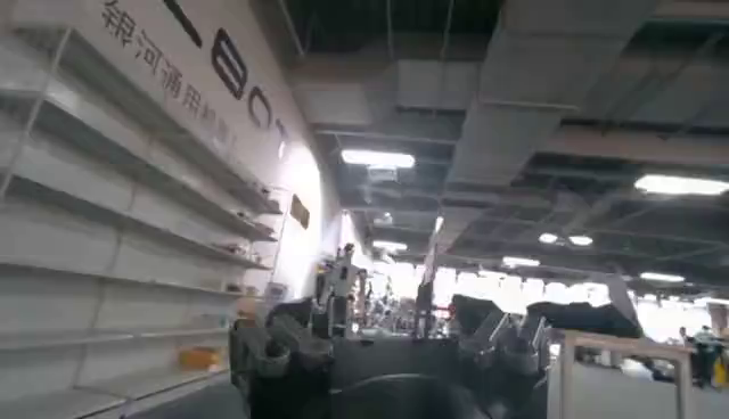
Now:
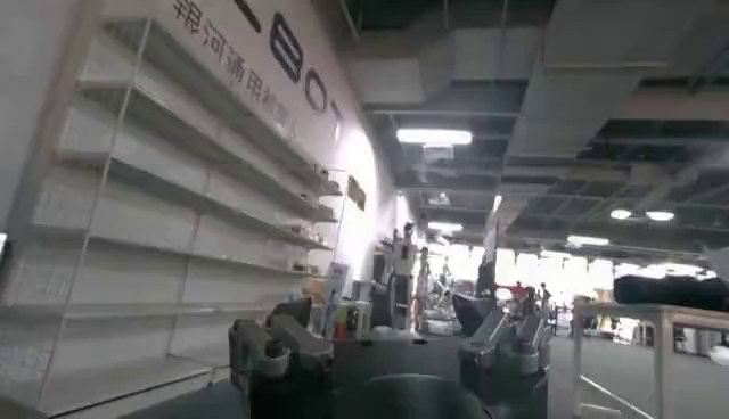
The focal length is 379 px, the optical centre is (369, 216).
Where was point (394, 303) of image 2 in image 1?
[333, 323]
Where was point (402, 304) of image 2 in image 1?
[340, 324]
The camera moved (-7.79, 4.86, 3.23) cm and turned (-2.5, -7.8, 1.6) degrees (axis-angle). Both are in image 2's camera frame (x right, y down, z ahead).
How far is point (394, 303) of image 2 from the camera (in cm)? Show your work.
Same point in image 1: (333, 323)
Lens distortion: small
With the camera's turn undone = (333, 323) rotated by (2.5, 7.8, -1.6) degrees = (388, 305)
Disparity in x = 388 - 394 = -6 px, too small to triangulate
Depth: about 453.9 cm
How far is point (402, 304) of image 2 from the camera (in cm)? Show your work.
Same point in image 1: (340, 324)
Lens distortion: small
With the camera's turn undone = (340, 324) rotated by (2.5, 7.8, -1.6) degrees = (394, 306)
Disparity in x = 394 - 402 = -8 px, too small to triangulate
Depth: about 454.6 cm
